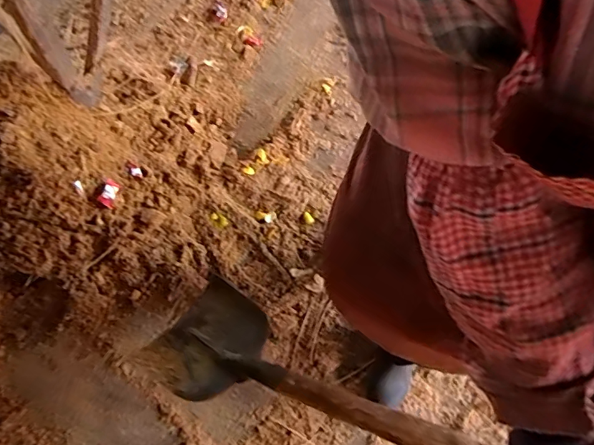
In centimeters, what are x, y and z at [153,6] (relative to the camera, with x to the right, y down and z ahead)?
(-54.2, -81.4, 172.0)

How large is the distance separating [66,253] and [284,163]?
0.659 m

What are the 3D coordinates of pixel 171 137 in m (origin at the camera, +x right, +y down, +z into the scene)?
(-0.368, -0.249, 1.339)

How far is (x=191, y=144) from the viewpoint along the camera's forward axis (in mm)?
1364

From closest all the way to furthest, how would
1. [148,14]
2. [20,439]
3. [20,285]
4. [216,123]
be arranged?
[20,439] < [20,285] < [216,123] < [148,14]

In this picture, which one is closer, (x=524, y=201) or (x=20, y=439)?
(x=524, y=201)

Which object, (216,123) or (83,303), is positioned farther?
(216,123)

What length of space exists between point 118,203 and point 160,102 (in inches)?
15.18

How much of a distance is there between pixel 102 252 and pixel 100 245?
0.017 metres

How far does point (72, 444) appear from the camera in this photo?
3.411ft

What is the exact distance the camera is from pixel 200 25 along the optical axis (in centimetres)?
170.2

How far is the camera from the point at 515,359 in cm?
36.8

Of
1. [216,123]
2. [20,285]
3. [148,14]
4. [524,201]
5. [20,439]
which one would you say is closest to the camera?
[524,201]

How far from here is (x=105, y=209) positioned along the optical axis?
118.8 centimetres

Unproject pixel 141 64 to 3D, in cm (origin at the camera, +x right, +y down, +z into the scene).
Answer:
(-53.3, -54.1, 155.9)

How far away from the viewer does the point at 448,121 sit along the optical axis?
0.249 m

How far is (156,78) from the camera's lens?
151.4 centimetres

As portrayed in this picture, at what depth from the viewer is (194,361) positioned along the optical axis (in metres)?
0.999

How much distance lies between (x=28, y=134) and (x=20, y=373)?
596mm

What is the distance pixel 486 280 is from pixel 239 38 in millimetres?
1559

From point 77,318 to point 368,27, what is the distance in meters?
1.145

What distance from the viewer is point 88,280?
116.9 cm

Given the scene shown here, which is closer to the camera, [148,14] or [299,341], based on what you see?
[299,341]
